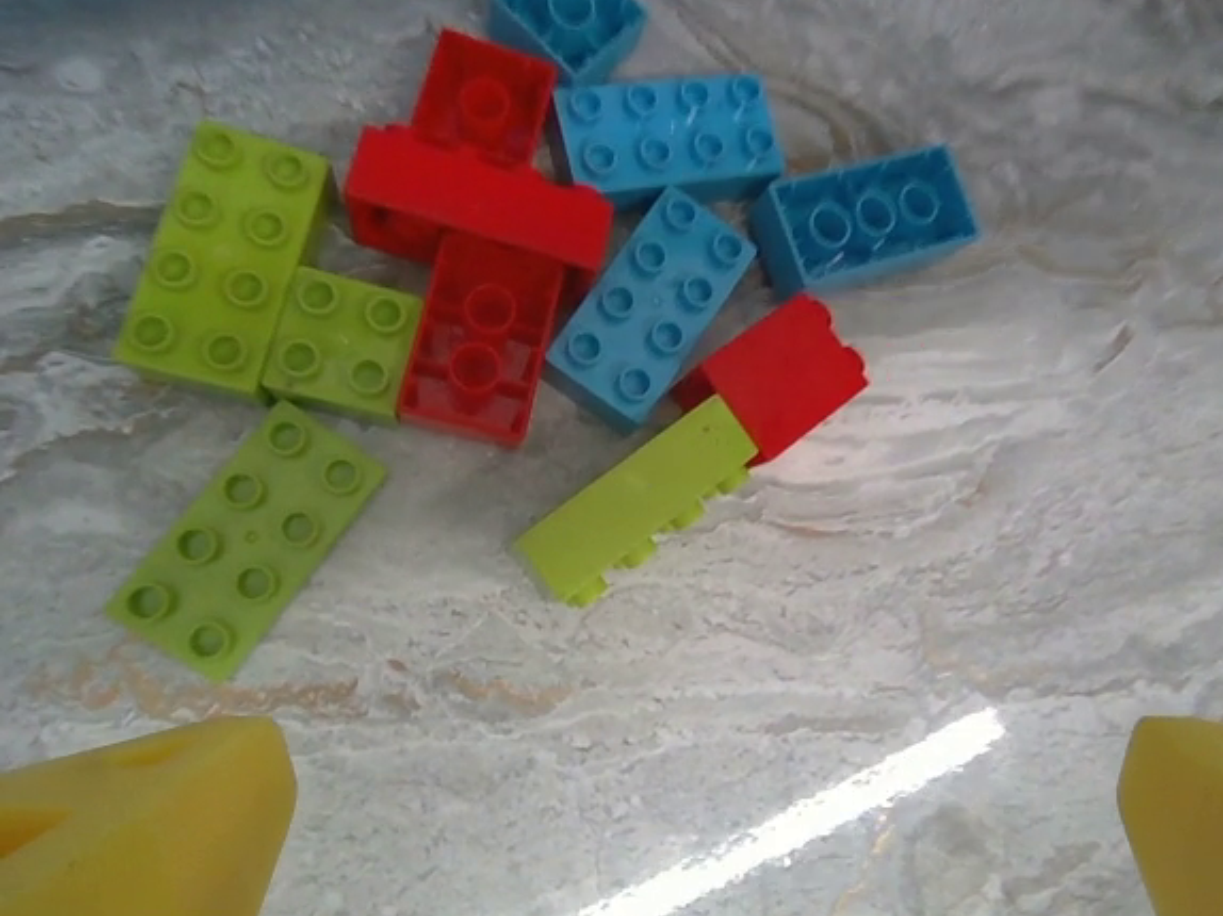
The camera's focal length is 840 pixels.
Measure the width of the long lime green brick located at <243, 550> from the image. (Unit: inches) ~1.3in
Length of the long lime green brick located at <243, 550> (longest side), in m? ~0.063m
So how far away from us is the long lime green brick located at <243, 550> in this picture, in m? ~0.200m
